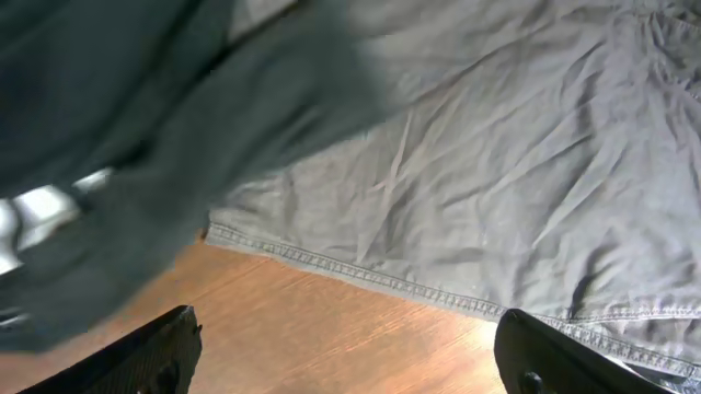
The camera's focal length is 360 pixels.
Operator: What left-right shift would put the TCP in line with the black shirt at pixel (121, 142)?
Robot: Left by 7.7 inches.
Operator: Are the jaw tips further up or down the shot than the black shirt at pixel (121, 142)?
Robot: Down.
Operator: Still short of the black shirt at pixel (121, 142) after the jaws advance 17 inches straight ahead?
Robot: No.
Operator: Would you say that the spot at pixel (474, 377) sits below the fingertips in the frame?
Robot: Yes.
